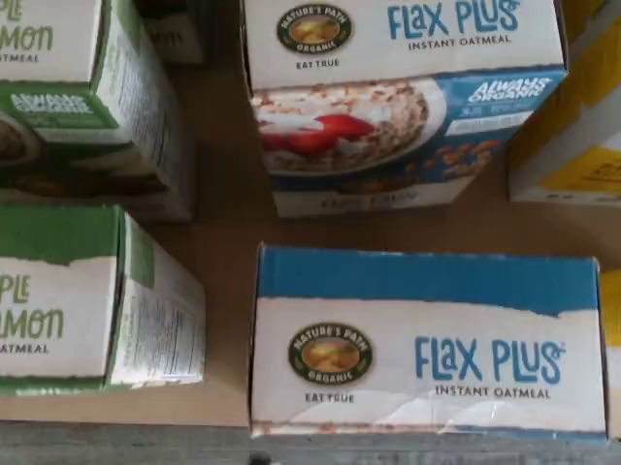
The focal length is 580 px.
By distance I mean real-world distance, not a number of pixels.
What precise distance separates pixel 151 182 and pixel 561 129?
0.238m

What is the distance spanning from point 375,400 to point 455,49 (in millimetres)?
139

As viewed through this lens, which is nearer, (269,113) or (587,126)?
(269,113)

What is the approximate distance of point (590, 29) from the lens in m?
0.311

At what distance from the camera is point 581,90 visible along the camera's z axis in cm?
32.0

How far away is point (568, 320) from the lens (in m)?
0.208

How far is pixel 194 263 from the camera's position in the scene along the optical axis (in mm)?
410

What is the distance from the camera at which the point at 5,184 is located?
12.68 inches

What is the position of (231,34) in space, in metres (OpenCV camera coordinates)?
(-0.067, -0.160, 0.450)

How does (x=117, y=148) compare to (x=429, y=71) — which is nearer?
(x=429, y=71)

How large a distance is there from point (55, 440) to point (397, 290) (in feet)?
1.232

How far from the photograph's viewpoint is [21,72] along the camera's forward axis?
22.6 cm

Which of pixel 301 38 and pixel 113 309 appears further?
pixel 301 38

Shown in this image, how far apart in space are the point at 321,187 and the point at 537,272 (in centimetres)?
15.6

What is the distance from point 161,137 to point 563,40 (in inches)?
7.99

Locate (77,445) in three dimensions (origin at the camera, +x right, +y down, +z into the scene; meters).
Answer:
(-0.191, 0.159, 0.465)

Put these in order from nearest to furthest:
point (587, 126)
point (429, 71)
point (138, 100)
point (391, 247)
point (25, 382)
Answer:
point (25, 382), point (429, 71), point (138, 100), point (587, 126), point (391, 247)

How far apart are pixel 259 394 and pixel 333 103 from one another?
0.385ft

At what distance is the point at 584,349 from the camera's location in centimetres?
20.6

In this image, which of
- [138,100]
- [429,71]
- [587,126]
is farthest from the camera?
[587,126]

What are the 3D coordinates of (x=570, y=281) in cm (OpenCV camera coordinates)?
(9.0, 1.4, 21.2)

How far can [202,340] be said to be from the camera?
383 mm

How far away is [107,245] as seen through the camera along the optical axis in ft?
0.688
